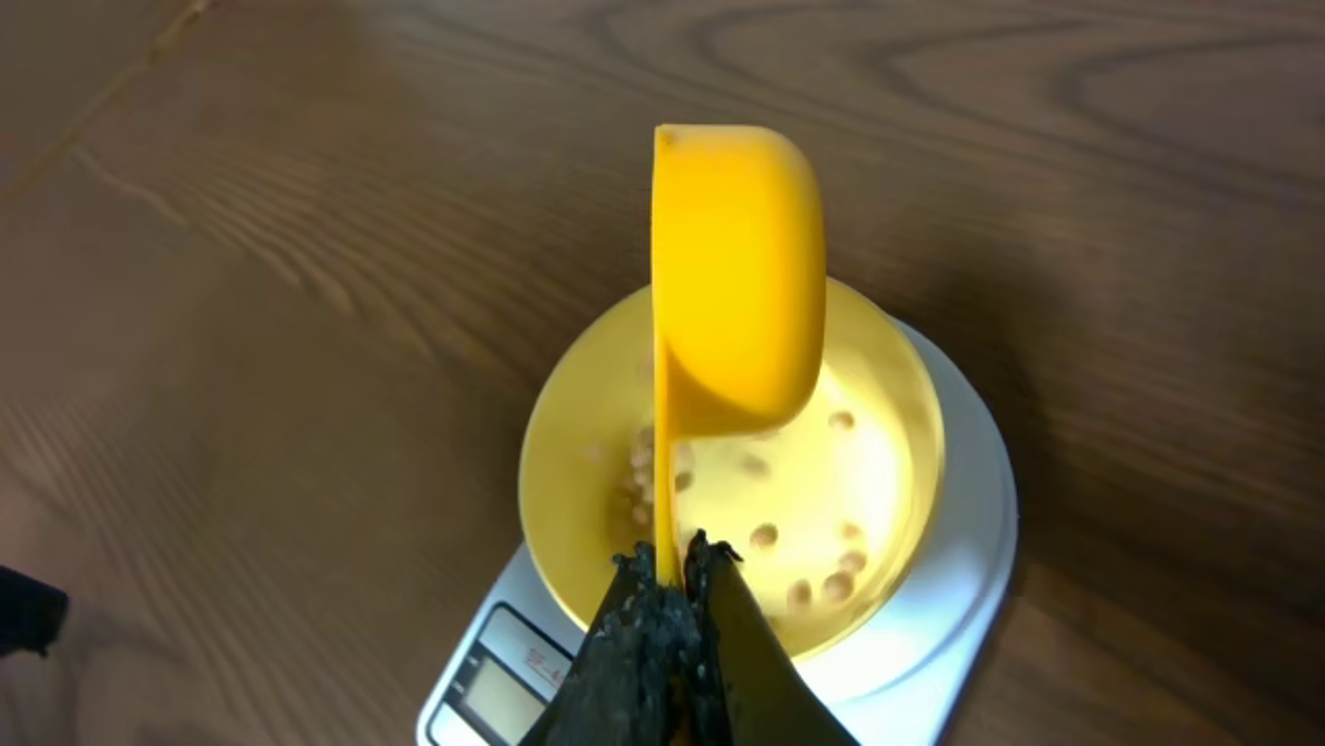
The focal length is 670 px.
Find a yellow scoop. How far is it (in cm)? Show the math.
Position in the image: (738, 216)
Opposite edges: (655, 354), (820, 354)
Size in the image = 820 - 655 = 165 px
Actual size ≈ 2.7 cm
Depth = focal length · actual size / size in the image = 670 · 2.7 / 165 = 11.0 cm
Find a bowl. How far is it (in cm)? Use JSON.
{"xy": [816, 494], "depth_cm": 20.7}
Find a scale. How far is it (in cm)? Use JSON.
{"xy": [885, 676], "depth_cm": 18.8}
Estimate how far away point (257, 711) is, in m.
0.287
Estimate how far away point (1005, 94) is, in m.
0.309
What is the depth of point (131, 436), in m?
0.402
